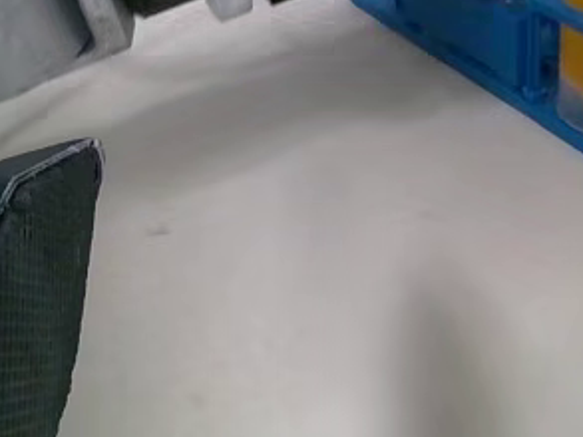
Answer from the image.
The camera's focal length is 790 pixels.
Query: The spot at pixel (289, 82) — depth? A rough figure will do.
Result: 29 centimeters.
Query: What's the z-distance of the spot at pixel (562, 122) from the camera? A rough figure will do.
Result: 24 centimeters.
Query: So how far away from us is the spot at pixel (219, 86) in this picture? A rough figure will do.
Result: 30 centimeters.
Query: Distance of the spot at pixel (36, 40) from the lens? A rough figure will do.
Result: 21 centimeters.
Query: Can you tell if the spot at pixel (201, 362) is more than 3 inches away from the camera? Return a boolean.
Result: True
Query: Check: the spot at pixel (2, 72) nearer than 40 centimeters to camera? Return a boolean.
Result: True
